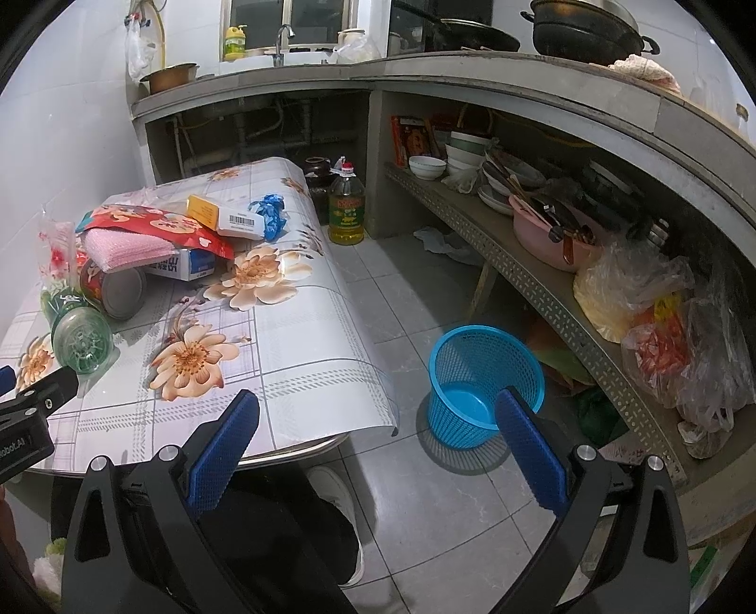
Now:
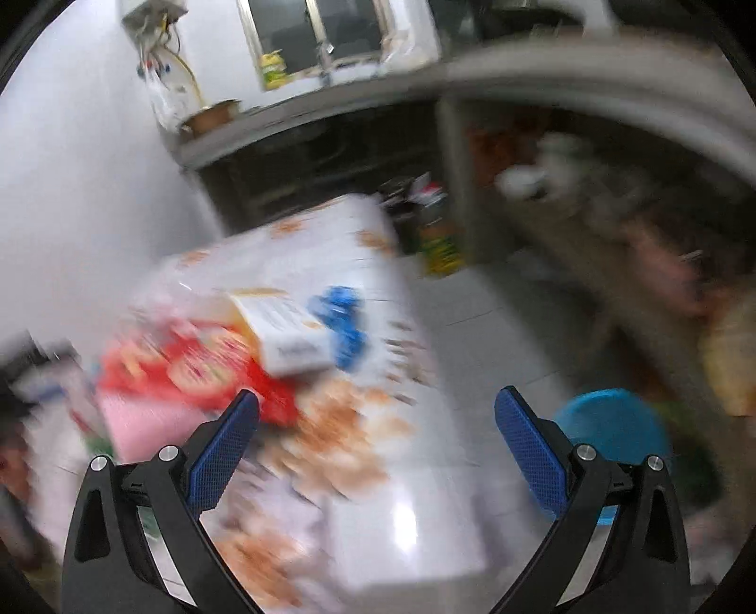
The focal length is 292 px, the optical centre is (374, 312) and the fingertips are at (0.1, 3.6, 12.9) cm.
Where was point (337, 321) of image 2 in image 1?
[268, 211]
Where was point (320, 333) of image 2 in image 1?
[257, 216]
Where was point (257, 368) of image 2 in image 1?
[210, 230]
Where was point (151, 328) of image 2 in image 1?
[126, 208]
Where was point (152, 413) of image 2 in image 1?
[135, 237]
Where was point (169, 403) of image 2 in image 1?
[147, 236]
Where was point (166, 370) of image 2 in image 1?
[145, 221]
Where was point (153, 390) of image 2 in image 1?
[135, 228]
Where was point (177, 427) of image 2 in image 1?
[154, 250]
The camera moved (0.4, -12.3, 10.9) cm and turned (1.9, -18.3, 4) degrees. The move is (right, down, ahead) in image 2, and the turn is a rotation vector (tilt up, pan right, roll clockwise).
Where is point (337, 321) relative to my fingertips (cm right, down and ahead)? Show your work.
In image 1: (268, 211)
Lens distortion: too large to triangulate
Depth by eye ≈ 26.6 cm
Right of the camera = (x - centre x) · depth / focal length = (337 - 374) · 26.6 / 292 = -3.4 cm
Down from the camera = (y - centre y) · depth / focal length = (321 - 312) · 26.6 / 292 = 0.8 cm
Offset = (right, down, depth) - fingertips = (-3.4, 0.8, 26.6) - (0.1, 3.6, 12.9) = (-3.5, -2.8, 13.7) cm
Between the fingers? no
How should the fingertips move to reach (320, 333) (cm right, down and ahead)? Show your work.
In image 1: (257, 216)
Lens distortion: too large to triangulate
Depth by eye ≈ 25.4 cm
Right of the camera = (x - centre x) · depth / focal length = (320 - 374) · 25.4 / 292 = -4.7 cm
Down from the camera = (y - centre y) · depth / focal length = (333 - 312) · 25.4 / 292 = 1.8 cm
Offset = (right, down, depth) - fingertips = (-4.7, 1.8, 25.4) - (0.1, 3.6, 12.9) = (-4.8, -1.8, 12.5) cm
Between the fingers? no
